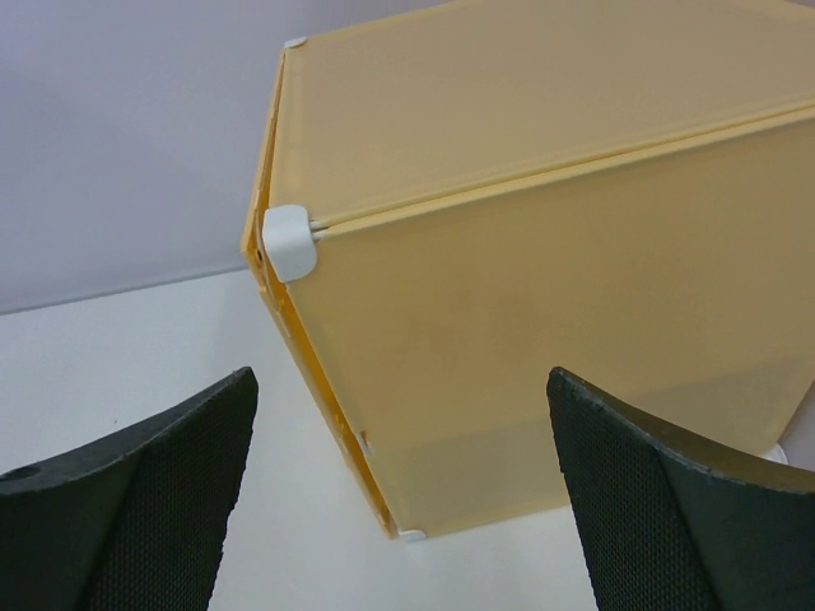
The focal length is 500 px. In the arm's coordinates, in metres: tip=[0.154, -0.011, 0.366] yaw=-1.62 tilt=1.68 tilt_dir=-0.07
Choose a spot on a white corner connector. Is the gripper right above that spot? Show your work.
White corner connector: pixel (287, 232)
Where the gripper would land: (400, 383)
Error right in the picture ≈ -0.053 m
Error up in the picture ≈ 0.095 m
Picture right, in the arm's axes = (cos(yaw), sin(yaw)) = (cos(-1.62), sin(-1.62)) = (-0.049, -0.999)
Picture up, in the arm's axes = (-sin(yaw), cos(yaw)) = (0.999, -0.049)
Move = error right * picture right + error up * picture up = -0.053 * (-0.049, -0.999) + 0.095 * (0.999, -0.049) = (0.098, 0.048) m
New position = tip + move = (0.154, -0.011) + (0.098, 0.048) = (0.252, 0.037) m
Distance to move = sqrt(0.098^2 + 0.048^2) = 0.109 m
Lined up (within 0.02 m)? 0.109 >= 0.02, so no
